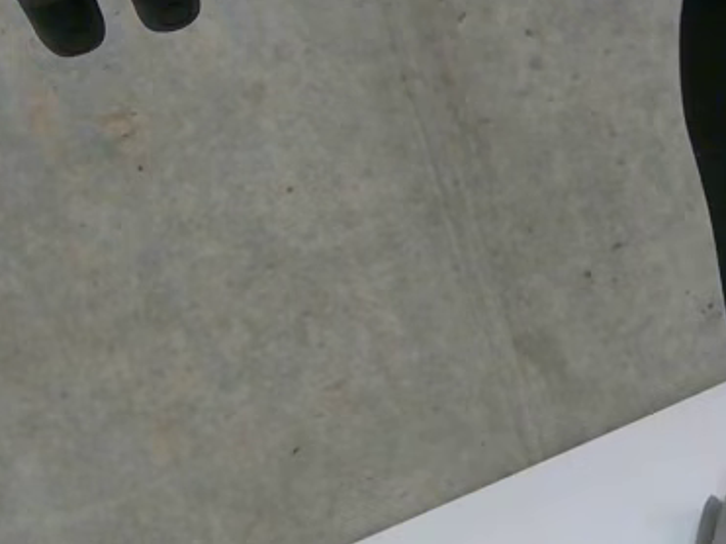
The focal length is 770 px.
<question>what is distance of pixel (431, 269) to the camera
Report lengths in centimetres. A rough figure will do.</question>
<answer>69cm</answer>
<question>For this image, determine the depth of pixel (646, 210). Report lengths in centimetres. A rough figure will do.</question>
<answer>72cm</answer>
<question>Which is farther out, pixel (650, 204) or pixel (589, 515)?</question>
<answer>pixel (650, 204)</answer>
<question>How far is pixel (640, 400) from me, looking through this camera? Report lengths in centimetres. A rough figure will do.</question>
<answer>73cm</answer>
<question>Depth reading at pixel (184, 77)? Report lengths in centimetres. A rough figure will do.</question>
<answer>64cm</answer>
